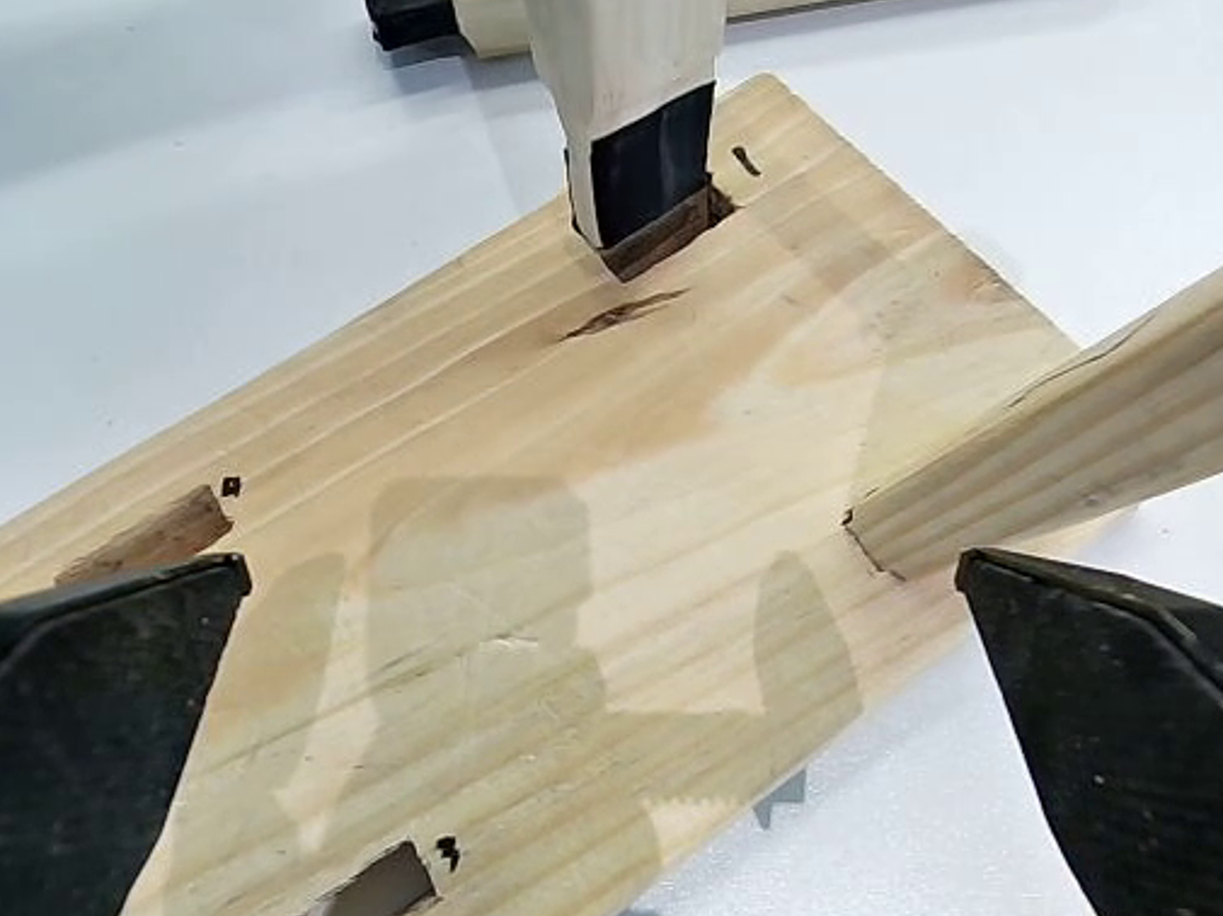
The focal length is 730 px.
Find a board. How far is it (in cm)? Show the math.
Location: (565, 609)
Edge pixels: (343, 329), (664, 868)
Apparent size = √((664 − 343)² + (868 − 329)²) = 627 px
Physical size ≈ 13.8 cm
Distance from the camera = focal length × physical size ÷ apparent size = 730 × 13.8 ÷ 627 = 16.1 cm
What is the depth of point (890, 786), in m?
0.153
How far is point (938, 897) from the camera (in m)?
0.146
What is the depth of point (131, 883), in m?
0.076
